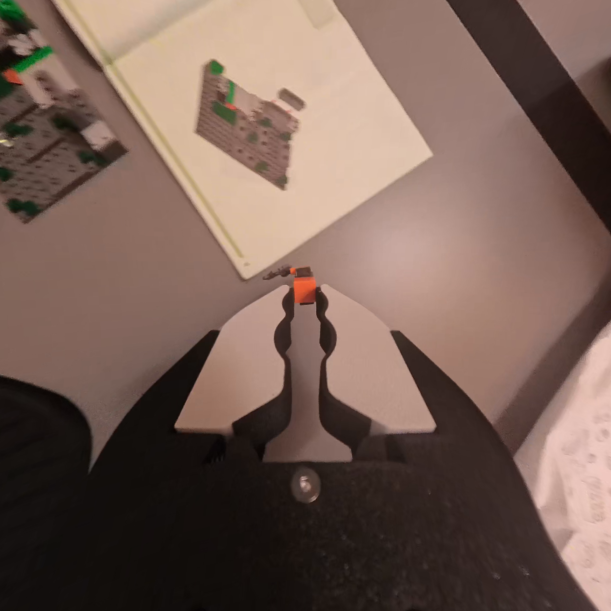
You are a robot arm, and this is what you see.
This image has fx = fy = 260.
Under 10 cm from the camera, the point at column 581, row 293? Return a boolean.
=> false
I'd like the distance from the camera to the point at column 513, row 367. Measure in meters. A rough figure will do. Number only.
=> 0.20
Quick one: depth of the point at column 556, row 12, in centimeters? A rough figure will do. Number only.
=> 21
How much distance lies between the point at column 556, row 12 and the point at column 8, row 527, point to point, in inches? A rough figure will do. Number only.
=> 22
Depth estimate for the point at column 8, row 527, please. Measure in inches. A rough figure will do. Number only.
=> 7
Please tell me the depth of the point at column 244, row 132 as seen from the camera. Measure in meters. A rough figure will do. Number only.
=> 0.20
